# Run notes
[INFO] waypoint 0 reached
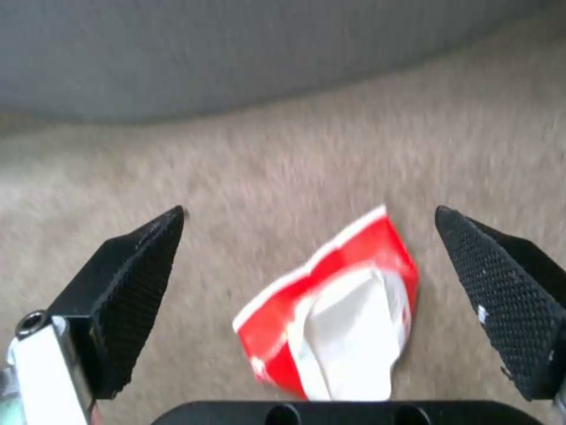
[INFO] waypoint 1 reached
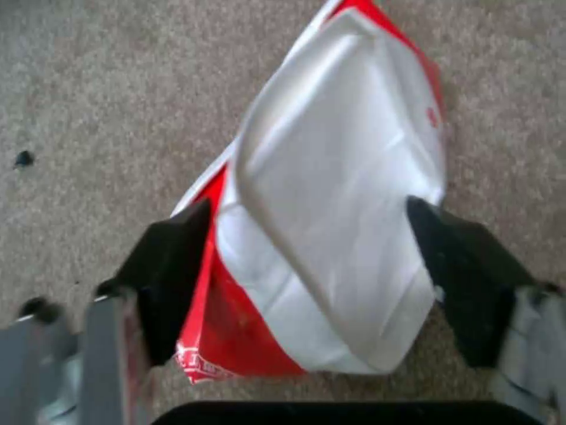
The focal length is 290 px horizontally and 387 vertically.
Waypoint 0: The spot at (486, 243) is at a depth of 93 mm.
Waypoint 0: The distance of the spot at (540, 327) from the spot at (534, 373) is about 10 mm.
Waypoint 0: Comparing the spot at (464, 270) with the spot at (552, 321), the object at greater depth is the spot at (464, 270).
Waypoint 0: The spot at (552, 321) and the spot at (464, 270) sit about 33 mm from each other.
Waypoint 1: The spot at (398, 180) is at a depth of 133 mm.
